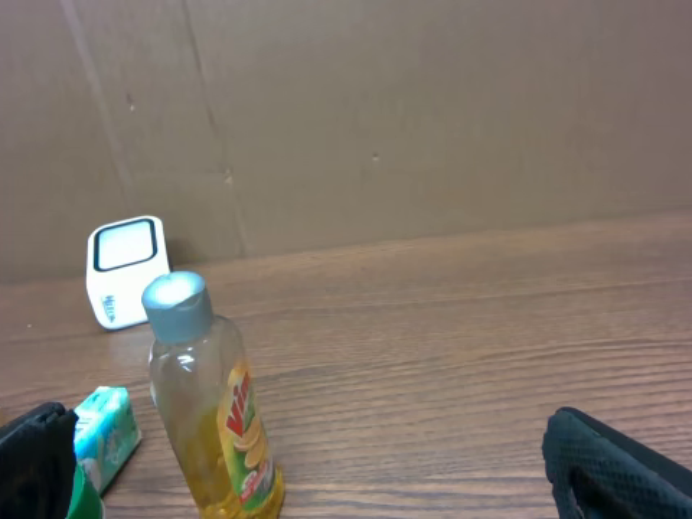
Judging from the image, how far is point 193,342 from point 424,183, in centimeters? Tell me briefly.
Answer: The distance of point 193,342 from point 424,183 is about 44.4 cm.
Judging from the image, how far is point 558,278 from point 81,55, in centimeters? Tell me briefly.
Answer: The distance of point 558,278 from point 81,55 is about 60.6 cm.
Judging from the image, how far is point 524,278 from point 163,379, in centimeters? Tell me briefly.
Answer: The distance of point 524,278 from point 163,379 is about 39.6 cm.
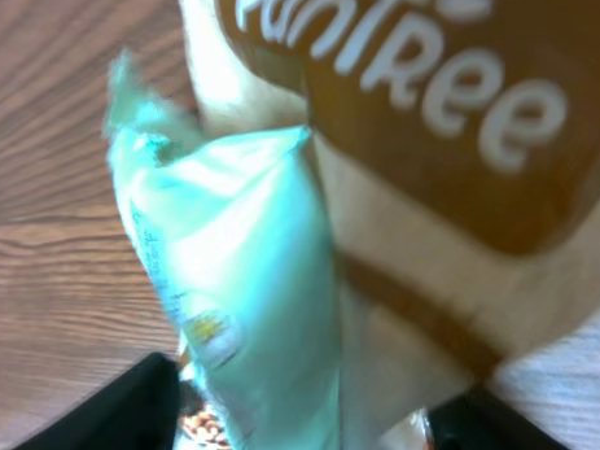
Judging from the image, how far is point 157,68 from point 595,248, in centimeters? Tell me briefly.
Answer: The distance of point 157,68 from point 595,248 is about 14.1 cm.
Judging from the image, how far is point 21,307 from point 61,78, in centimeters? Tell me briefly.
Answer: The distance of point 21,307 from point 61,78 is about 14.3 cm.
Judging from the image, how far is point 158,310 from point 559,152, in centimeters? Tell me briefly.
Answer: The distance of point 158,310 from point 559,152 is about 16.5 cm.
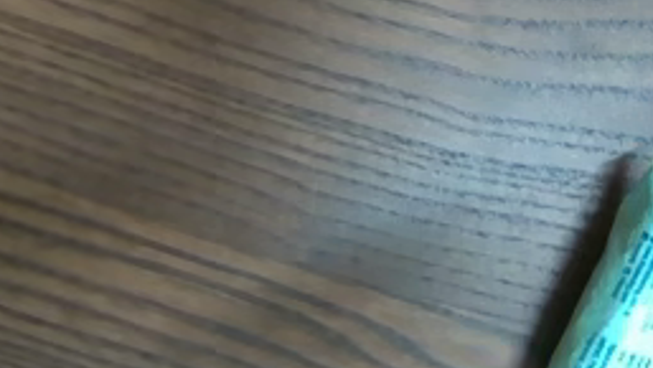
Judging from the image, how far is point 138,64 from point 52,298, in centimeters? Tell me briefly.
Answer: The distance of point 138,64 from point 52,298 is about 6.5 cm.
Judging from the image, how far is point 278,16 from point 3,181, in centimeters? Tell me briefly.
Answer: The distance of point 278,16 from point 3,181 is about 8.4 cm.
Judging from the image, how far is point 184,194 from point 397,6, in centimeters? Tell me briefly.
Answer: The distance of point 184,194 from point 397,6 is about 7.4 cm.
